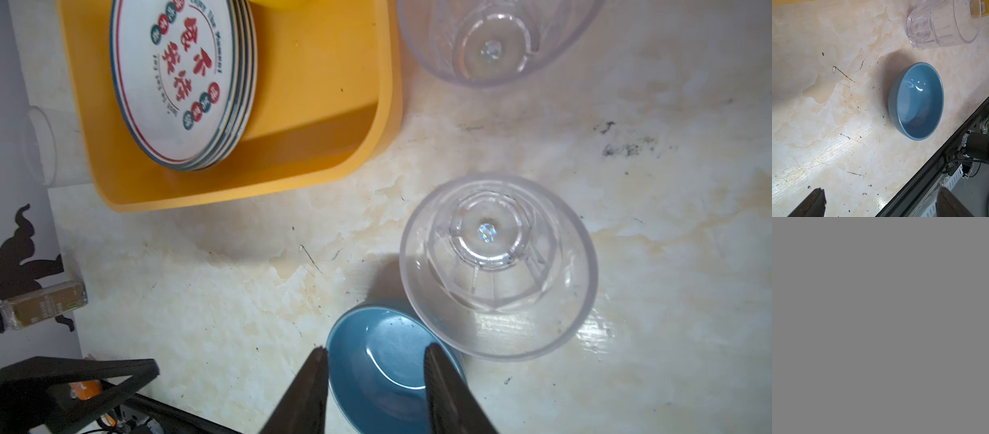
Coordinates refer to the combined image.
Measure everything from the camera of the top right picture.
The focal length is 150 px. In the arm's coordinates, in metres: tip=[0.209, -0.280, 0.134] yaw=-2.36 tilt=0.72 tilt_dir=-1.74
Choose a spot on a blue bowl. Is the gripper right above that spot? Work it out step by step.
Blue bowl: pixel (916, 104)
Spot straight below the gripper: (820, 147)
Offset right in the image ≈ 0.174 m
Offset up in the image ≈ 0.049 m
Image right, in the arm's axes = (cos(yaw), sin(yaw)) = (cos(-2.36), sin(-2.36)) = (-0.710, -0.704)
Image up, in the arm's axes = (-sin(yaw), cos(yaw)) = (0.704, -0.710)
Move = offset right · image right + offset up · image up = 0.174 · (-0.710, -0.704) + 0.049 · (0.704, -0.710) = (-0.089, -0.157) m
New position = tip + move = (0.209, -0.280) + (-0.089, -0.157) = (0.120, -0.437) m
Distance to move = √((-0.089)² + (-0.157)²) = 0.180 m
Lined up (within 0.02 m)? 0.180 ≥ 0.02, so no
